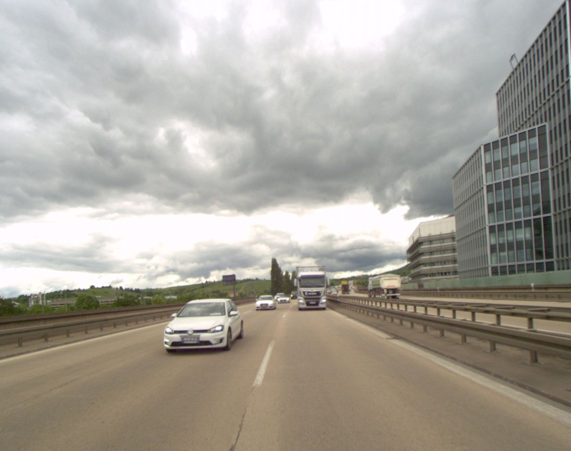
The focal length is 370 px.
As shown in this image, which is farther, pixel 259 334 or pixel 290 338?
pixel 259 334

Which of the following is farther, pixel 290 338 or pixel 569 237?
pixel 569 237

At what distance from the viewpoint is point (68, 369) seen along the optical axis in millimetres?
8393

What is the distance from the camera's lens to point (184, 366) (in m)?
8.27

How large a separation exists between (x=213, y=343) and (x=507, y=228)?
3221 inches

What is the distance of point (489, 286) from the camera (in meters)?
37.7

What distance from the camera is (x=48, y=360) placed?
9.83 metres

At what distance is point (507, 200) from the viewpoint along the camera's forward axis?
7769cm

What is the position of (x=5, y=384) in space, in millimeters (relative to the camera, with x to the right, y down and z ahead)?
(-5792, 3252, 6950)

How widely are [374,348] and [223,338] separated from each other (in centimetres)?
421

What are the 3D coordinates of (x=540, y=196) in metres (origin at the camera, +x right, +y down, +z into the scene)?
(47.83, -4.74, 73.67)

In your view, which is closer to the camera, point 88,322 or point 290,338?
point 290,338

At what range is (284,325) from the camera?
691 inches

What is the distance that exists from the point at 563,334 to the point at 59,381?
12388 millimetres

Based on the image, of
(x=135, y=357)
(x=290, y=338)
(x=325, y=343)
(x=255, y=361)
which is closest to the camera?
(x=255, y=361)

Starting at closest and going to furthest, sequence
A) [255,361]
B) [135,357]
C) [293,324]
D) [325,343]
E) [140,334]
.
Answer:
1. [255,361]
2. [135,357]
3. [325,343]
4. [140,334]
5. [293,324]

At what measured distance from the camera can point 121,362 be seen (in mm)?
9109

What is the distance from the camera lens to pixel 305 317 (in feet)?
73.4

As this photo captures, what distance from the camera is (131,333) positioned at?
1640cm

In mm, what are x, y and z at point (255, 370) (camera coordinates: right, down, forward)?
(-669, 3134, 7540)

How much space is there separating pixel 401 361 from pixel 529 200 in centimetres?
8044

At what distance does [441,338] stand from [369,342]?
2.04 meters

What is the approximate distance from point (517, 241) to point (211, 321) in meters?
80.5
